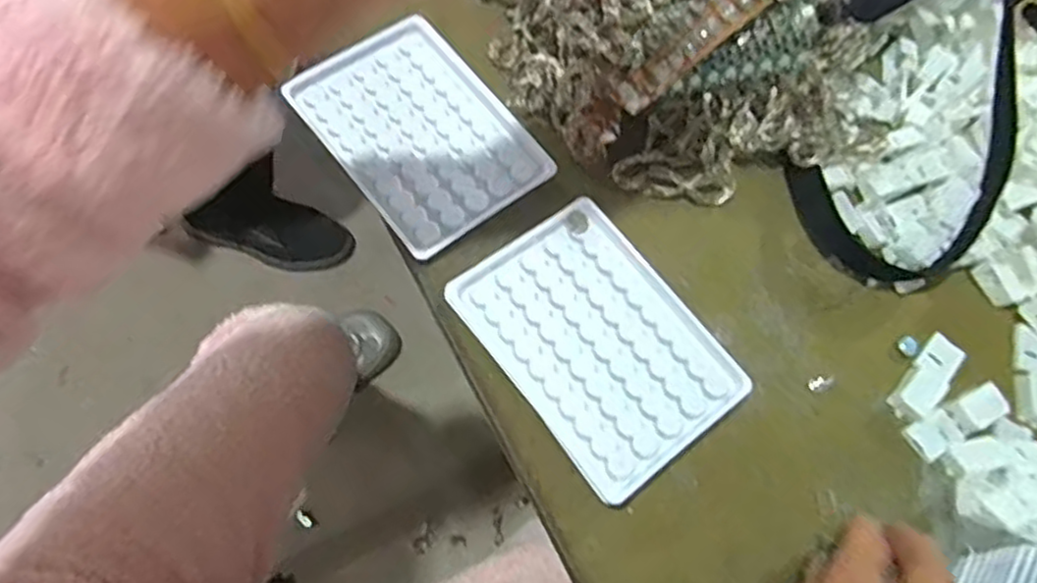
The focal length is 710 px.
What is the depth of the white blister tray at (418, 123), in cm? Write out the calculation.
Edges: (351, 46), (490, 217)
Actual size: about 12.1 cm
Size in the image = sqrt((490 - 351)^2 + (217 - 46)^2) = 220 px
Distance from the camera = focal length * actual size / size in the image = 710 * 12.1 / 220 = 39.0 cm
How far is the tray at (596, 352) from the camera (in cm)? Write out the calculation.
Edges: (513, 240), (679, 455)
Actual size: about 13.4 cm
Size in the image = sqrt((679 - 513)^2 + (455 - 240)^2) = 272 px
Distance from the camera = focal length * actual size / size in the image = 710 * 13.4 / 272 = 35.0 cm
